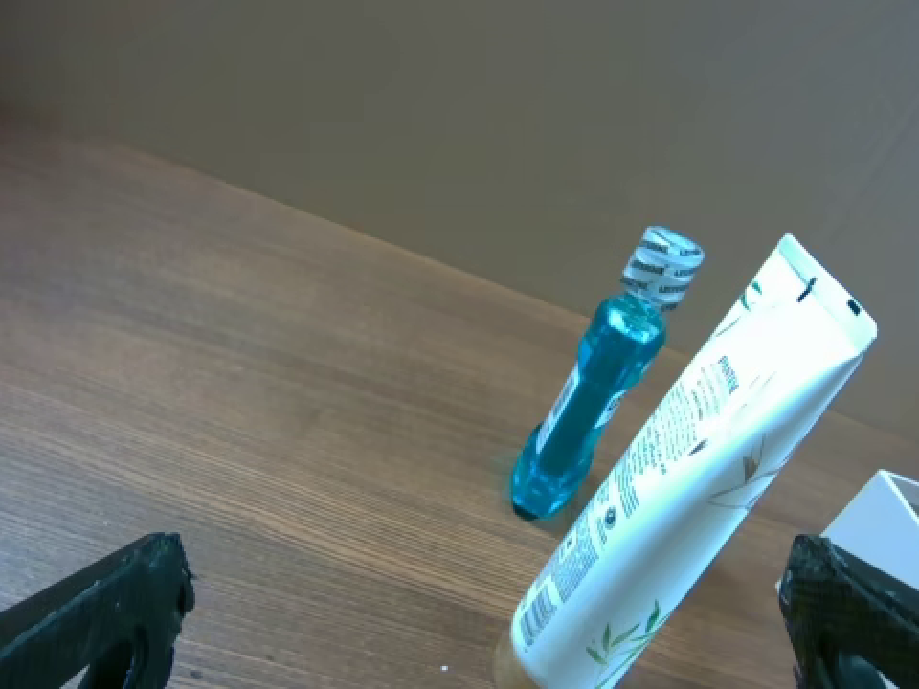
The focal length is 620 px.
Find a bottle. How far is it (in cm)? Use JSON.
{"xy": [611, 383], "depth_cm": 31.6}
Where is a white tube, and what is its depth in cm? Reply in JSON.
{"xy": [697, 477], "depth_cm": 18.4}
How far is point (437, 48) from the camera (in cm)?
53.2
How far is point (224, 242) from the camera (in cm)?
51.1
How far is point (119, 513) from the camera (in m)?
0.273
